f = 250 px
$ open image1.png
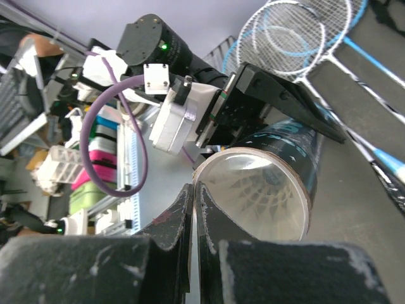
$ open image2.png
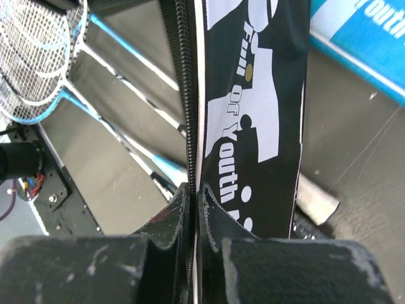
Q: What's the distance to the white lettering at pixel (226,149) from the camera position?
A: 6.5 inches
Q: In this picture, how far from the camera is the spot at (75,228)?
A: 16.7 inches
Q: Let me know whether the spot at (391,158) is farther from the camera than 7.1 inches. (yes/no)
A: yes
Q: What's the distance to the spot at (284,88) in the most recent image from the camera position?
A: 8.8 inches
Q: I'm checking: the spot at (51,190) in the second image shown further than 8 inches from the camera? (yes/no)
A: yes
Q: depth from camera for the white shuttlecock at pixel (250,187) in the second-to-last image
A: 6.2 inches
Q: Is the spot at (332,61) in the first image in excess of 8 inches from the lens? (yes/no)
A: yes
